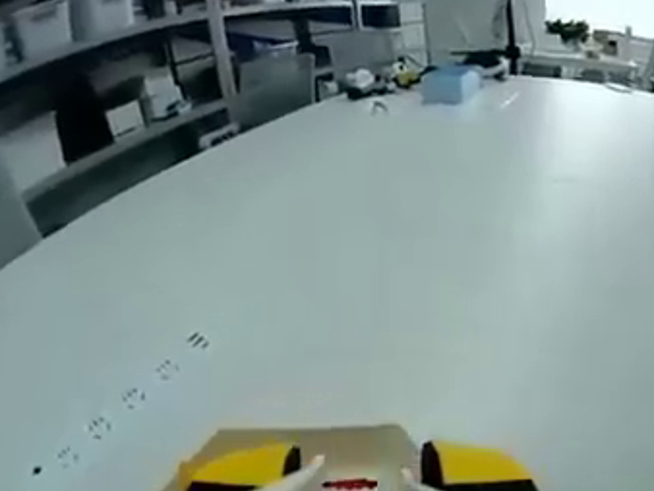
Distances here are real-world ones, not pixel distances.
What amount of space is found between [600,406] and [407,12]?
4626mm

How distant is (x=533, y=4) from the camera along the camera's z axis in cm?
398.4

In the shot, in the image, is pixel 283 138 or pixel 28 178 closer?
pixel 283 138

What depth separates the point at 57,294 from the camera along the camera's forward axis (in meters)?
0.494

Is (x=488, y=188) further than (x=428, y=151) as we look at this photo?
No

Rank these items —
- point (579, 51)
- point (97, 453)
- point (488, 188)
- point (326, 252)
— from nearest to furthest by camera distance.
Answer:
1. point (97, 453)
2. point (326, 252)
3. point (488, 188)
4. point (579, 51)

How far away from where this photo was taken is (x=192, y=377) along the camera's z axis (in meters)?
0.324

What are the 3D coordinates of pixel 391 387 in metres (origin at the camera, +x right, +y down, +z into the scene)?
(0.047, 0.104, 0.284)

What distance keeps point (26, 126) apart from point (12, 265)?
1.434m

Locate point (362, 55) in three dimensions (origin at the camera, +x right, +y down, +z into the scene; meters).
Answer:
(0.224, -1.290, 2.543)

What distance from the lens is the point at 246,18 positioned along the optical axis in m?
2.728

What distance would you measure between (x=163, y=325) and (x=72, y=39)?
6.141ft

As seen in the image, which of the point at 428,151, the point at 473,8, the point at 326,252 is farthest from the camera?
the point at 473,8

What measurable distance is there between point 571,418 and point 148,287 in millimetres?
463

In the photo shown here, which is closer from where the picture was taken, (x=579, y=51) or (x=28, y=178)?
(x=28, y=178)

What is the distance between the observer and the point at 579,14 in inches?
145.71

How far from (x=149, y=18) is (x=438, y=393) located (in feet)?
9.241

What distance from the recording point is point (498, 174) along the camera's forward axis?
0.590m

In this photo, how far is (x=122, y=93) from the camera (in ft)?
6.983

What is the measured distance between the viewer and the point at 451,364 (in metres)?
0.291

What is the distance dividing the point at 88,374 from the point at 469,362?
1.163 feet

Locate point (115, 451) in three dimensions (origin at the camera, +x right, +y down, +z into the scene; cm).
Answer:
(-16.9, 15.7, 25.9)

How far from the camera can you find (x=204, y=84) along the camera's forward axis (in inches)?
101.67
